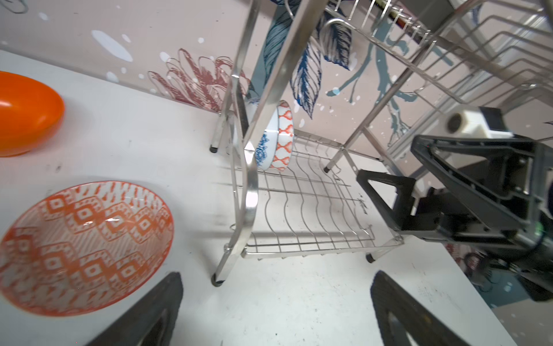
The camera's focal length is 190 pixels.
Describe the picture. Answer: A metal dish rack holding bowls stands on a white surface, with a patterned bowl and a shiny orange object to its left, a black robot gripper on the right, and a wall decorated with plant and coral designs behind.
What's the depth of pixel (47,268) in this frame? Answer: 0.174 m
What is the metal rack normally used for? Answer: It is normally used for holding dishes while they dry.
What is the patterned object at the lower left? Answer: An orange and white bowl.
